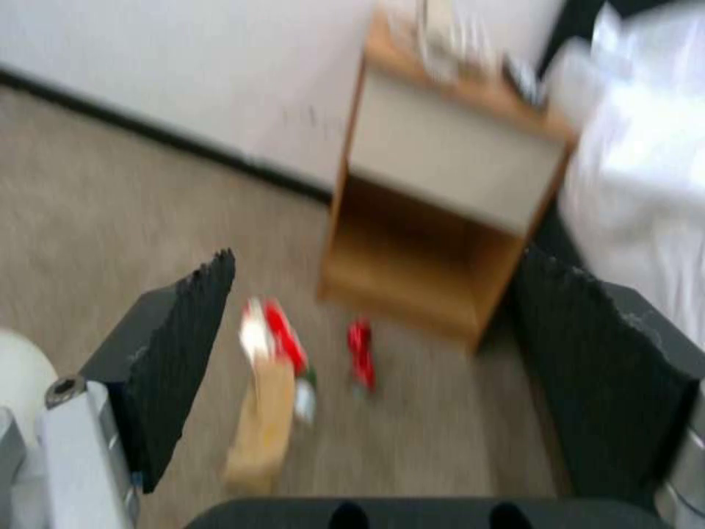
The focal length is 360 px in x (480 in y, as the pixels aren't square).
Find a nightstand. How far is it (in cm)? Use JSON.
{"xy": [452, 175], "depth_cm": 64.9}
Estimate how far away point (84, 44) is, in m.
0.916
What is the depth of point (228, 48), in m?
0.881
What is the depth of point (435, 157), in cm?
63.7
